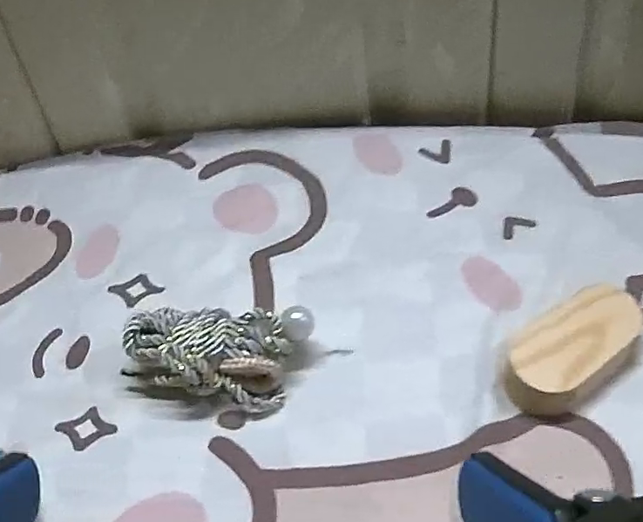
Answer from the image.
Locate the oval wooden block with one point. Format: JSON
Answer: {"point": [572, 361]}
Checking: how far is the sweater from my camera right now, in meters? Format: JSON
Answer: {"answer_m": null}
